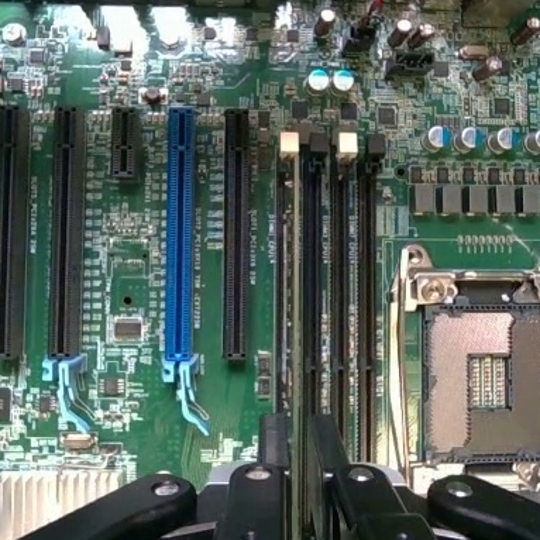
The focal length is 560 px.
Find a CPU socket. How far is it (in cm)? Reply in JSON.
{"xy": [488, 367], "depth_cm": 21.0}
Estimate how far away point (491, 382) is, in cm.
21.0
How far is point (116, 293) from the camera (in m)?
0.206
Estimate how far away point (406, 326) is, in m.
0.210
